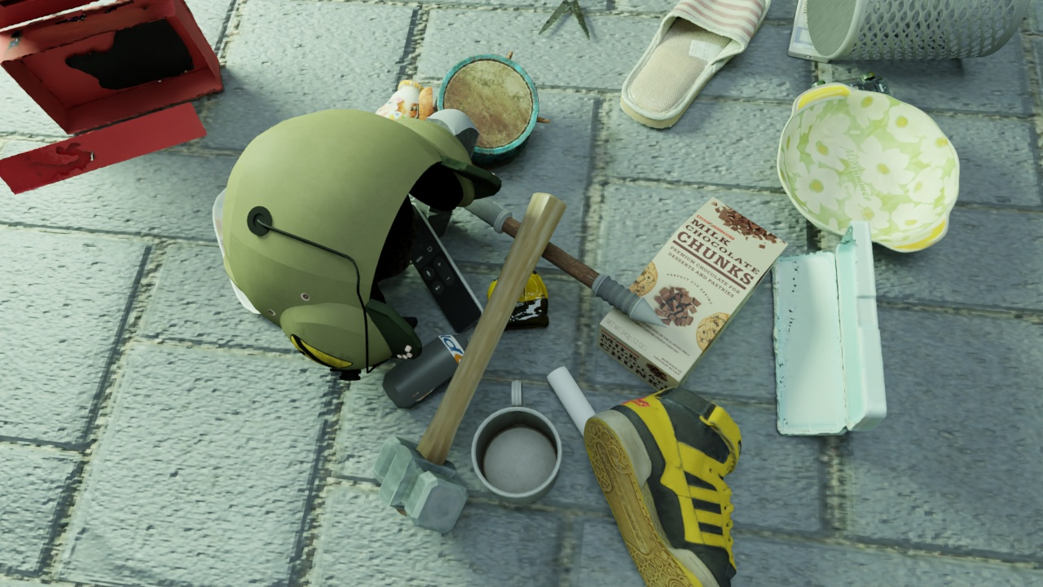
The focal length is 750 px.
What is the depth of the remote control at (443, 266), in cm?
80.5
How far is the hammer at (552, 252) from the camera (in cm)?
76.1
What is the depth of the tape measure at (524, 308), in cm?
80.1
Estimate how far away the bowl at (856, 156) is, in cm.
82.2
